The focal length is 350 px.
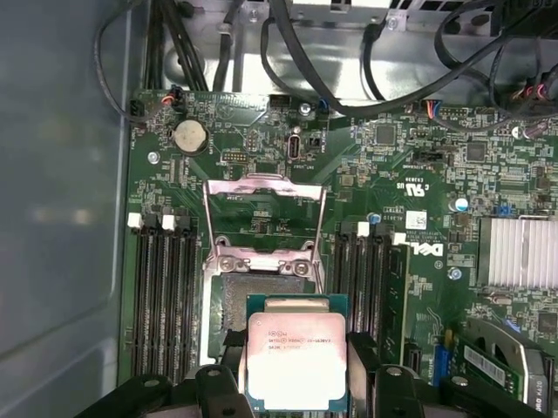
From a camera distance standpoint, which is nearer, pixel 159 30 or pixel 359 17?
pixel 359 17

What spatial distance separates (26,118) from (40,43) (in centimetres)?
3.2

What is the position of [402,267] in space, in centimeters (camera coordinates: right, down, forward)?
(6.9, 3.0, 19.1)

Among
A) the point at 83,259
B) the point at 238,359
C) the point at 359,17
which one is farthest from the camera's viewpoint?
the point at 83,259

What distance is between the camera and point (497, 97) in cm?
21.4

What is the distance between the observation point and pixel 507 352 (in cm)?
15.9

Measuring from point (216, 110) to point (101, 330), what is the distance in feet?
0.499

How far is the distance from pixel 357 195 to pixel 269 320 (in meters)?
0.107

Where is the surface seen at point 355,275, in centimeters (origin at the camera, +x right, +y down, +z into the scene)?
(4.8, 3.9, 21.6)

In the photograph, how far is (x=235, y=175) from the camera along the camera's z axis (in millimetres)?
221

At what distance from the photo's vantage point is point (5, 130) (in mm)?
123

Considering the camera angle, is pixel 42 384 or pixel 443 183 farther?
pixel 443 183

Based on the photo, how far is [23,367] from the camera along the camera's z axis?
0.466 feet

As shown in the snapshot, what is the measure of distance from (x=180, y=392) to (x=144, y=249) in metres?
0.132

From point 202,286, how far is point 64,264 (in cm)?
8.0

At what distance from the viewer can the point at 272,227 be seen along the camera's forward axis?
0.220 m

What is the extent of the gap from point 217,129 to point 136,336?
0.142 metres

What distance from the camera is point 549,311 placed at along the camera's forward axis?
218 millimetres

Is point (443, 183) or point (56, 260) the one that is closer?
point (56, 260)

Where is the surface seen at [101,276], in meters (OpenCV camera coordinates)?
(-0.103, 0.037, 0.200)

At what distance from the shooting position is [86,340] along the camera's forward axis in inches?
7.43

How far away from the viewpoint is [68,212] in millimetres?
165

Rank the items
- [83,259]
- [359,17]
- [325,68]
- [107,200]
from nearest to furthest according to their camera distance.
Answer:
[359,17] → [83,259] → [107,200] → [325,68]
